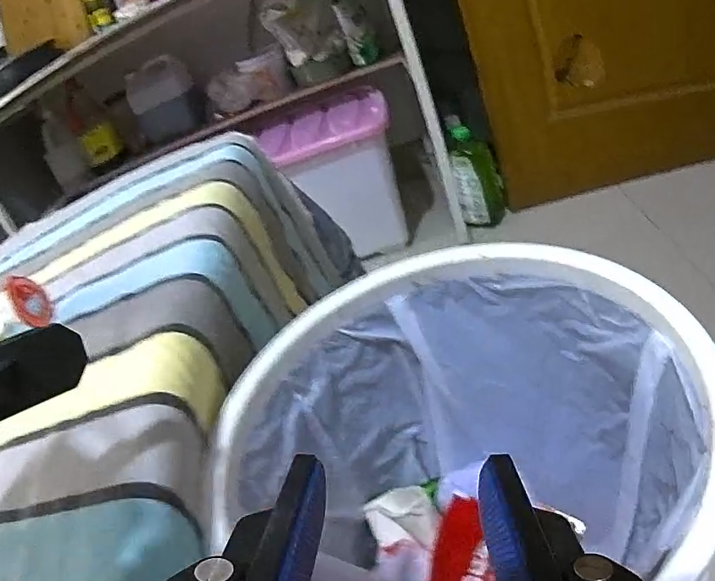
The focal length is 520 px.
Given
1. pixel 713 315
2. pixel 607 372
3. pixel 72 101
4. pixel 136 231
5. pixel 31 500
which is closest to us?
pixel 31 500

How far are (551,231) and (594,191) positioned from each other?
0.20 m

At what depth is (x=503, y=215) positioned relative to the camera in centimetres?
119.9

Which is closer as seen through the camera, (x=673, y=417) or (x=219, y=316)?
(x=673, y=417)

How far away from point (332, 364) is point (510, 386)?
0.11 metres

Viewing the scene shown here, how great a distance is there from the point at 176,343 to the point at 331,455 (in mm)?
121

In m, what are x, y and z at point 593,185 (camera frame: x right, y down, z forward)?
(0.564, -0.266, 1.161)

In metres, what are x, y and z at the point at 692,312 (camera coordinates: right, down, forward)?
(0.592, 0.027, 0.791)

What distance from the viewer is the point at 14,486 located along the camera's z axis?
20.9 cm

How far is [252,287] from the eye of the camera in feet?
1.21

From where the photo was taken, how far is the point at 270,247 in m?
0.46

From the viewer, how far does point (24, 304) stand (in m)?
0.32

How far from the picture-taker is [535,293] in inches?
11.46

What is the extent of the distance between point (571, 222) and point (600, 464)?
0.91 m

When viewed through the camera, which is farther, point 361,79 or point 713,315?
point 361,79

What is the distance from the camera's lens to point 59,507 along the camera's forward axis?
0.19m

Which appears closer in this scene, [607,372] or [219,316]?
[607,372]

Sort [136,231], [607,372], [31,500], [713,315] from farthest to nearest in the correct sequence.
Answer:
[713,315]
[136,231]
[607,372]
[31,500]

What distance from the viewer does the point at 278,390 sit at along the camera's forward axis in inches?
11.25

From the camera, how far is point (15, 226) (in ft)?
3.58

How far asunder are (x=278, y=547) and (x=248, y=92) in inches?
50.10

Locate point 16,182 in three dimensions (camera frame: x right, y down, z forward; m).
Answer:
(-0.888, -0.299, 1.131)

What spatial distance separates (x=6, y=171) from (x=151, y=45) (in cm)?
49.9
